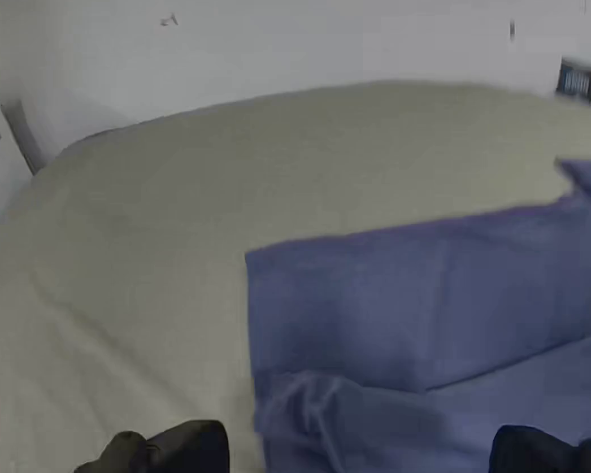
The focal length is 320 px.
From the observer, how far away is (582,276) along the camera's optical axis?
0.783ft

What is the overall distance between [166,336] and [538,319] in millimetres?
333

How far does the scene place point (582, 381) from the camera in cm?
16.0

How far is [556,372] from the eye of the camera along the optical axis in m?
0.173

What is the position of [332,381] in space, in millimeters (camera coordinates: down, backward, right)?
(102, -209, 24)

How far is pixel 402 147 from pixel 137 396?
46.3 cm

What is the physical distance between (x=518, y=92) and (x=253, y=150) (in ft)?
2.510

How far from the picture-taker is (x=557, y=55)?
0.710 m

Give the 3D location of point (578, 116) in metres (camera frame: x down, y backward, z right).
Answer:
(-0.370, -0.594, 0.723)

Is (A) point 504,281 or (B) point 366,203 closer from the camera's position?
(A) point 504,281

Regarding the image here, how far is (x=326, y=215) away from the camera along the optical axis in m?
0.358

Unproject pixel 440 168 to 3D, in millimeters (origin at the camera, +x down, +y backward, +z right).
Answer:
(-100, -408, 195)

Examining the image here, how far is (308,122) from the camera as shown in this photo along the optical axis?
590 millimetres

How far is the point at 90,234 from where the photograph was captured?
421 mm

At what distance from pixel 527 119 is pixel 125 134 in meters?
0.984

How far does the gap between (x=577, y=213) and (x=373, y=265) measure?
0.947ft

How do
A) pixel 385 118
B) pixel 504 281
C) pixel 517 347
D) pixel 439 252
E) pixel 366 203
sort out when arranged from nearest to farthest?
pixel 517 347 → pixel 504 281 → pixel 439 252 → pixel 366 203 → pixel 385 118

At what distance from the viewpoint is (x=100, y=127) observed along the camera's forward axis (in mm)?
923

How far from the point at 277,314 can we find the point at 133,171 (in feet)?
1.487

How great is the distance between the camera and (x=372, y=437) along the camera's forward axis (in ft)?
0.579

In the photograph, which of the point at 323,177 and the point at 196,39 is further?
the point at 196,39

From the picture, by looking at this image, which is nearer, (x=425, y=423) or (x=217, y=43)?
(x=425, y=423)

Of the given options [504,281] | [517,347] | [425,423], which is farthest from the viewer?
[504,281]
